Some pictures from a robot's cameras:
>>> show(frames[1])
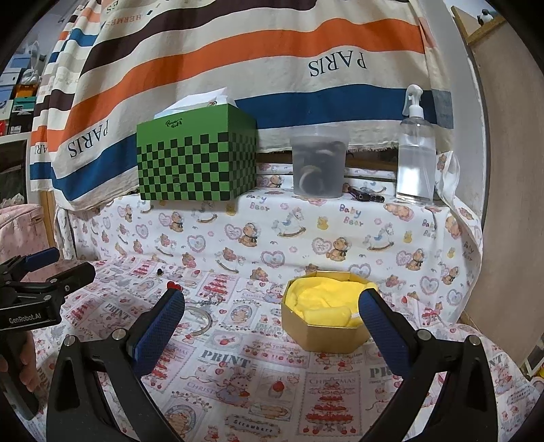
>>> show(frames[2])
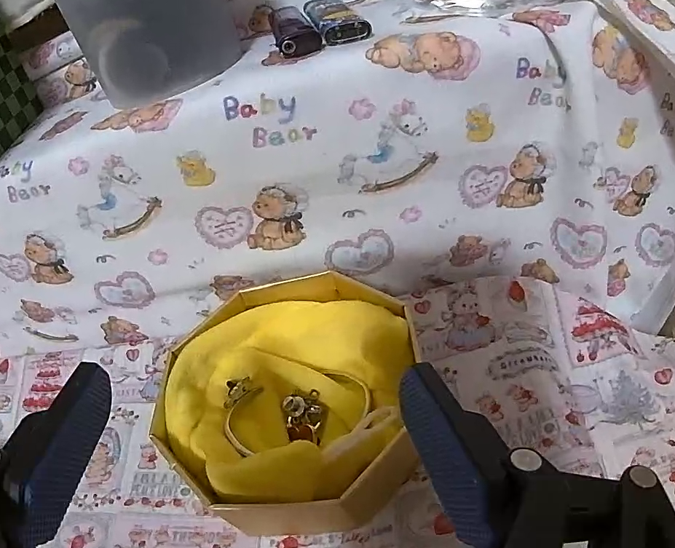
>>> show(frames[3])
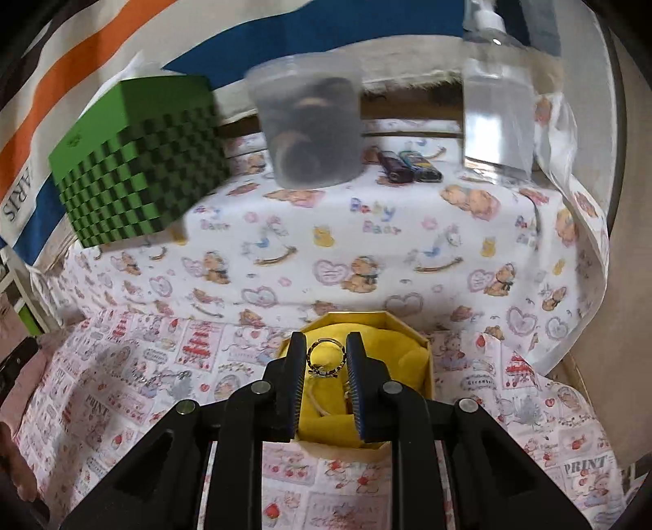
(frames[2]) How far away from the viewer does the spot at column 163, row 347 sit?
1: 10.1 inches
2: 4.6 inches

1

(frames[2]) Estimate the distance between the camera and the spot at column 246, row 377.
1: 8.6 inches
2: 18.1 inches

1

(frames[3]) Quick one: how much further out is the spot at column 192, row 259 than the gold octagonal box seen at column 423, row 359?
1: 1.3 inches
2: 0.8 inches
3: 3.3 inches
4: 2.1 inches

4

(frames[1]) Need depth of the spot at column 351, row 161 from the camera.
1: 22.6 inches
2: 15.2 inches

2

